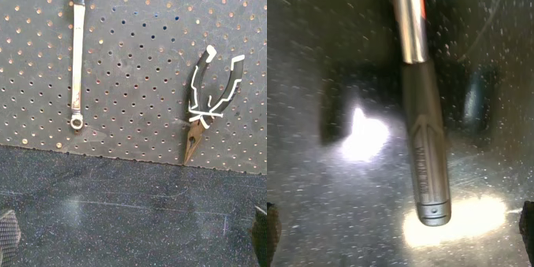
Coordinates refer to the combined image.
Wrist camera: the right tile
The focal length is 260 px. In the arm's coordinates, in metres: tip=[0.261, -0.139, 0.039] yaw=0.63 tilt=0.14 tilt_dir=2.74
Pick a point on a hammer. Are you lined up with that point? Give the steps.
Hammer: at (420, 141)
Spot straight below the gripper: (407, 160)
Offset right in the image: about 0.007 m
Offset up in the image: about 0.017 m
Image right, in the arm's axes = (cos(yaw), sin(yaw)) = (cos(0.63), sin(0.63)) = (0.808, 0.589)
Image up, in the arm's axes = (-sin(yaw), cos(yaw)) = (-0.589, 0.808)
Move = offset right * image right + offset up * image up = 0.007 * (0.808, 0.589) + 0.017 * (-0.589, 0.808) = (-0.004, 0.018) m
New position = tip + move = (0.261, -0.139) + (-0.004, 0.018) = (0.257, -0.121) m
Length of the move = sqrt((-0.004)^2 + 0.018^2) = 0.018 m
Lined up (within 0.02 m)? 0.018 < 0.02, so yes
